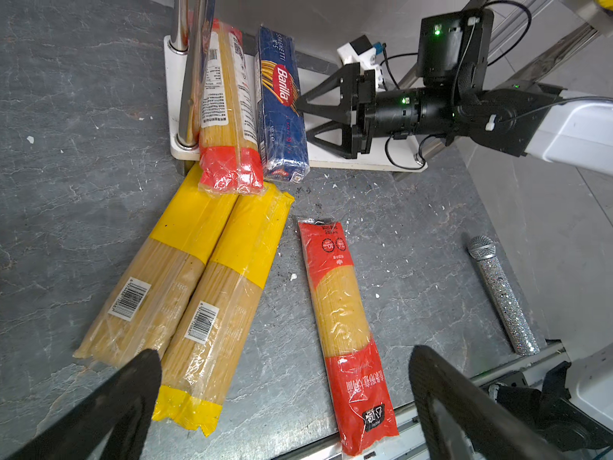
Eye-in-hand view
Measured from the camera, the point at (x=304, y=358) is 0.360 m away.
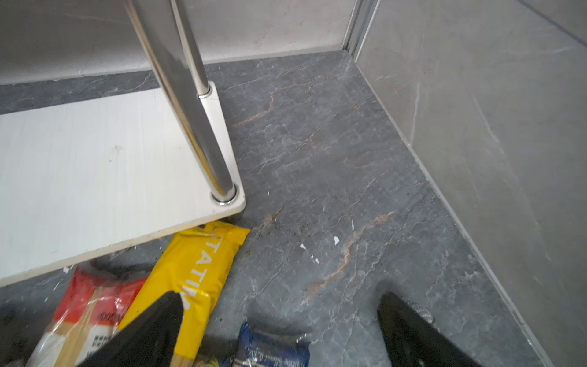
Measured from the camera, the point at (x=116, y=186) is 0.225 m away.
